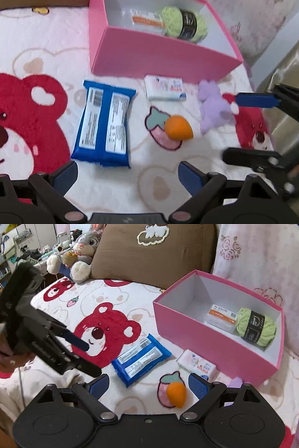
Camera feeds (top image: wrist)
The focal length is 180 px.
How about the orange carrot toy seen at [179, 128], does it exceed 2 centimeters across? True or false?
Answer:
True
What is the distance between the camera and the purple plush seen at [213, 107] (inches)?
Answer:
It's about 13.2 inches away.
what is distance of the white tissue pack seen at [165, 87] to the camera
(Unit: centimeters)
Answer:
Around 32.0 centimeters.
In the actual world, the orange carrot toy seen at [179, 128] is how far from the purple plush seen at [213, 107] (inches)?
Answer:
4.1 inches
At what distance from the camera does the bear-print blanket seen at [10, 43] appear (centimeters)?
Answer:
The camera is 26.2 centimeters from the bear-print blanket seen at [10, 43].
